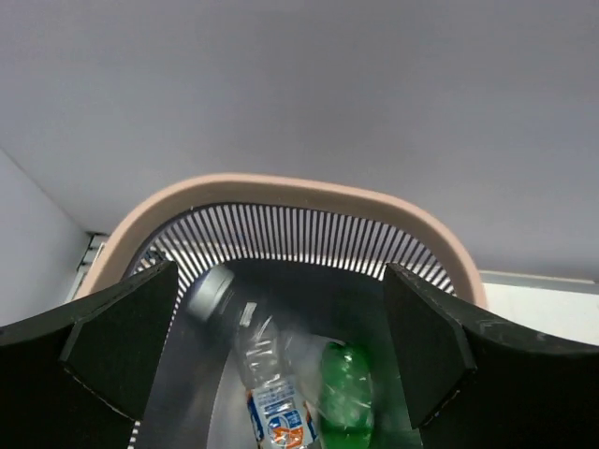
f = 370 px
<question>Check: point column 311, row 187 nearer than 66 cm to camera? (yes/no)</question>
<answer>Yes</answer>
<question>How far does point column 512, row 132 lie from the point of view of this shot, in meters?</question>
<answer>0.36 m, roughly.</answer>
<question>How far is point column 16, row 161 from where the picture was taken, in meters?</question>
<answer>Its depth is about 0.50 m.</answer>
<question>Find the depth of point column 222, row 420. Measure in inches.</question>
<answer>About 16 in from the camera.</answer>
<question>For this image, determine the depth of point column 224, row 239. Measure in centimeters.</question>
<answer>Looks like 34 cm.</answer>
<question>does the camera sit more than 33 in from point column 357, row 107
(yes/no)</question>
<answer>No</answer>
